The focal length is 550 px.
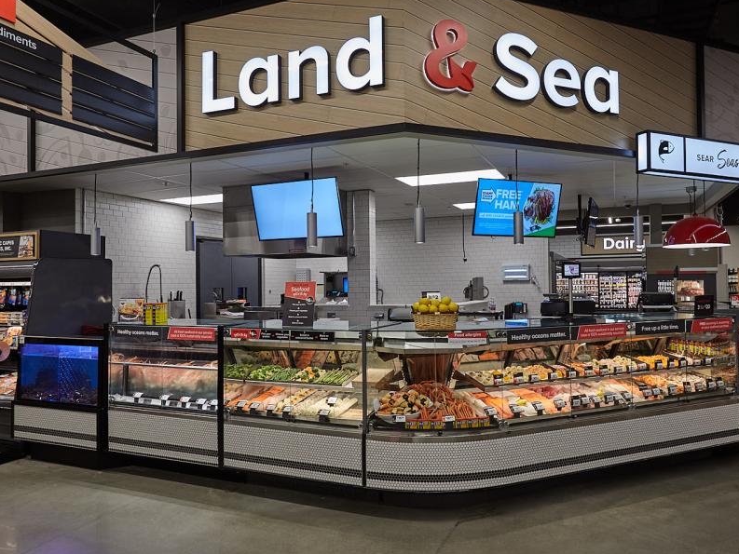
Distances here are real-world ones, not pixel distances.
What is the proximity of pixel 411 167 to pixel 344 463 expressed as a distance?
399cm

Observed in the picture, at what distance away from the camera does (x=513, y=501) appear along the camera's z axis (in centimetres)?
389

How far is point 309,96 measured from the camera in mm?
5187

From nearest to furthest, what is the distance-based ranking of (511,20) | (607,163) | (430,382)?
(430,382) < (511,20) < (607,163)

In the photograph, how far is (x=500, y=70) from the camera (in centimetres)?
518

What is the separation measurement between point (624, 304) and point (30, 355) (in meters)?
10.0

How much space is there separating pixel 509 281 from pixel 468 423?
25.0 ft

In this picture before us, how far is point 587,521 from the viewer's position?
11.6 ft

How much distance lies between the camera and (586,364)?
4.52m

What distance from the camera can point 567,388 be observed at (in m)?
4.28

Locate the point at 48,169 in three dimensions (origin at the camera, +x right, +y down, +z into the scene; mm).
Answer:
(-3824, -1278, 6741)

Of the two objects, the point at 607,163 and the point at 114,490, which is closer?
the point at 114,490

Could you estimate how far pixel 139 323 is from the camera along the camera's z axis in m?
4.92

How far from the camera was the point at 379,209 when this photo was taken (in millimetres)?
10356

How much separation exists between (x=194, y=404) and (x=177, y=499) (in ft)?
2.39

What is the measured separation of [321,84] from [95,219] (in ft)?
14.7

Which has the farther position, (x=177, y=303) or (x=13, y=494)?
(x=177, y=303)

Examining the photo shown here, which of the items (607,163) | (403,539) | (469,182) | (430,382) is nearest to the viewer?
(403,539)

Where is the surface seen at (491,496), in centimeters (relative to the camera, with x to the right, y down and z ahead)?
(88, 159, 392)

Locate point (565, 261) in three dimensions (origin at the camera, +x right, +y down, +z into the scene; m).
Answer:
(3.82, -0.31, 10.61)

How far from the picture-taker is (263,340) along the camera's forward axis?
4.30 metres

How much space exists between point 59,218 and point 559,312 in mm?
6787

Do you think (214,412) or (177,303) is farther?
(177,303)
